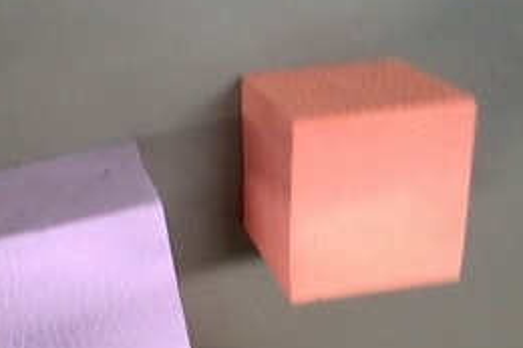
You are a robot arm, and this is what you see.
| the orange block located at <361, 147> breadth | 3.1 in |
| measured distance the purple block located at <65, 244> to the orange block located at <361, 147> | 3.7 in |
